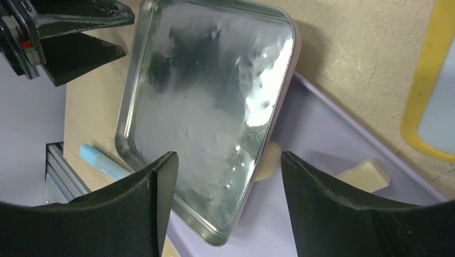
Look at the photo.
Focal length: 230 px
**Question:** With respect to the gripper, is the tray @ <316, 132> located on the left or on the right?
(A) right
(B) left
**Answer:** (A) right

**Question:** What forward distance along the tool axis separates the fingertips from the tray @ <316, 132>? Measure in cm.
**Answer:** 1.7 centimeters.

